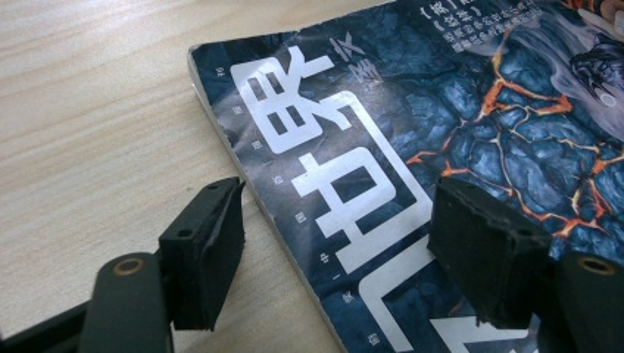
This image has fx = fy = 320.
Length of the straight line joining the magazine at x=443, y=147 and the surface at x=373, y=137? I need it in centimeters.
2.5 cm

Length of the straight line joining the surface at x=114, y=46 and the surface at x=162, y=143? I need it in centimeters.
5.2 cm

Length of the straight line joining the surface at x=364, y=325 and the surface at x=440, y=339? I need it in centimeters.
2.1 cm

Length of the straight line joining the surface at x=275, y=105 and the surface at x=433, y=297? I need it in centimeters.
7.4 cm

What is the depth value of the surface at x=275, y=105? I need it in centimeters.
10.3 cm

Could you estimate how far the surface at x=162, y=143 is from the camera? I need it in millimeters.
117 mm

